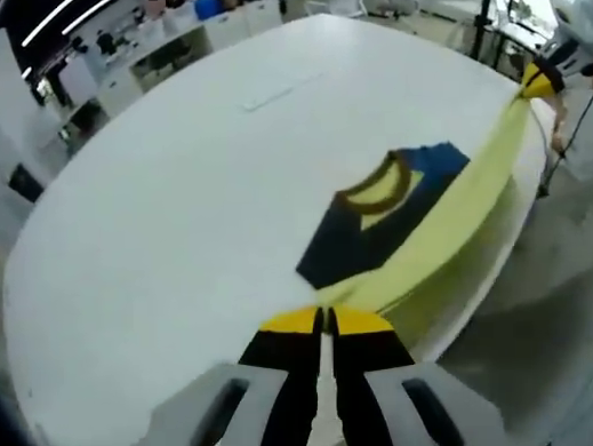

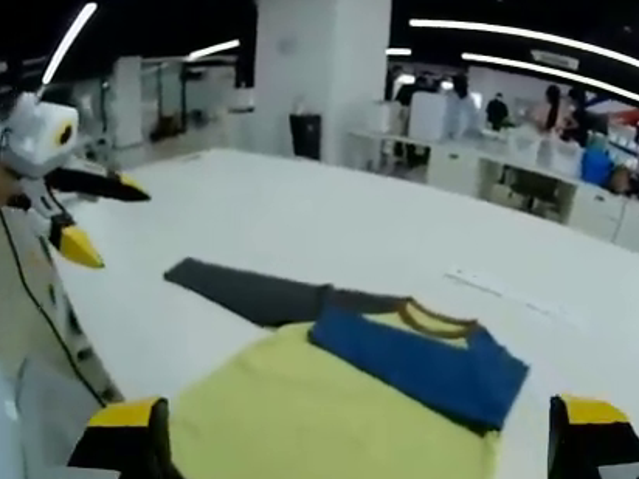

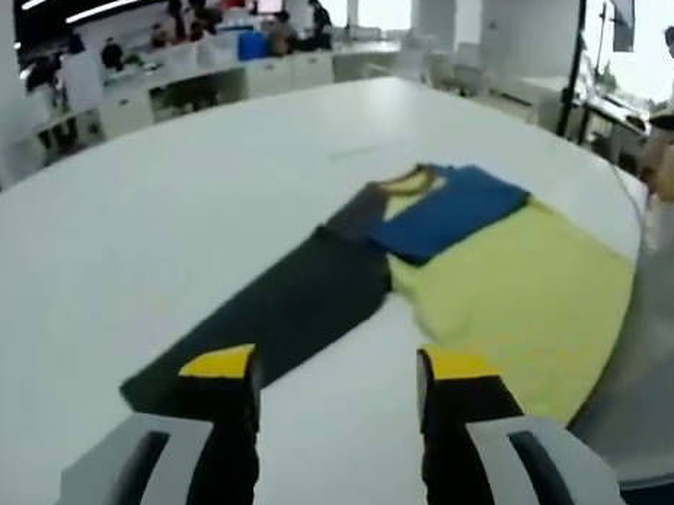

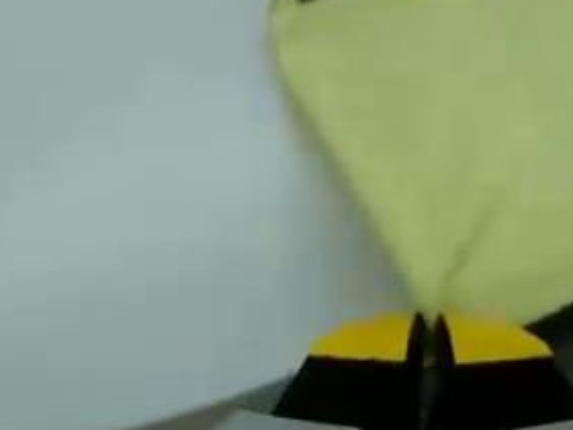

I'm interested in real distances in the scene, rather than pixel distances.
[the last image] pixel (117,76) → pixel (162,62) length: 33mm.
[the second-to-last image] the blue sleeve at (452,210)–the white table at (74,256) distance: 612mm.
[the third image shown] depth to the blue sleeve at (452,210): 448mm.
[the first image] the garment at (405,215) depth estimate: 312mm.
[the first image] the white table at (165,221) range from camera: 395mm.
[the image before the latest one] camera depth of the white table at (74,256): 368mm.
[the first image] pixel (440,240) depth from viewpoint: 142mm.
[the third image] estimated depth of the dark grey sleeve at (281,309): 321mm.
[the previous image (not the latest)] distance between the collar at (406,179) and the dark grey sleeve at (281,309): 328mm.
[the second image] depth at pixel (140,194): 372mm.
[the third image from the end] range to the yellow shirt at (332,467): 277mm.
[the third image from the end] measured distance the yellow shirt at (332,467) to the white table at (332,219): 675mm.
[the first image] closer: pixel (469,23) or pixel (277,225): Pixel (277,225).
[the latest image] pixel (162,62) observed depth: 258mm.
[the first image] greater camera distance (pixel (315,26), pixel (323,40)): Pixel (315,26).
